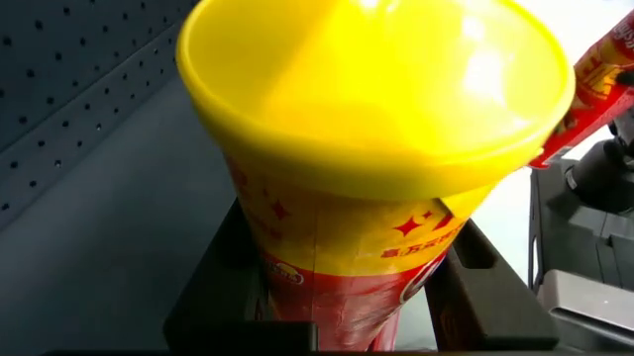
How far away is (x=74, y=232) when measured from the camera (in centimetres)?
26.2

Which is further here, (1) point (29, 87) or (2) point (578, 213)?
(2) point (578, 213)

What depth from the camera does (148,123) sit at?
0.34 meters

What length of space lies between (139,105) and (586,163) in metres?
0.58

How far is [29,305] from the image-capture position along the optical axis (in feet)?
0.75

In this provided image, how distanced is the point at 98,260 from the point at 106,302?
3.6 cm

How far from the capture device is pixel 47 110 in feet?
0.86

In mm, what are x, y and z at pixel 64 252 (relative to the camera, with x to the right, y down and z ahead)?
(-198, 54, 252)

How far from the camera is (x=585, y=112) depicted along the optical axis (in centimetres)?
31.1

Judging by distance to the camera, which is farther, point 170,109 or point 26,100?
point 170,109

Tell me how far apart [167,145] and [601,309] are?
0.51 metres

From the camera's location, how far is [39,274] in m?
0.24

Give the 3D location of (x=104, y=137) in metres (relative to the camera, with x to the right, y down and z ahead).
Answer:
(-0.215, -0.046, 0.325)

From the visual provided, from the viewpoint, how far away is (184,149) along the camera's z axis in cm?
32.4

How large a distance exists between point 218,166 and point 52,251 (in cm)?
14.6

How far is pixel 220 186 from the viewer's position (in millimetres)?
300

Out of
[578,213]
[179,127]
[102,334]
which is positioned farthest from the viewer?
[578,213]
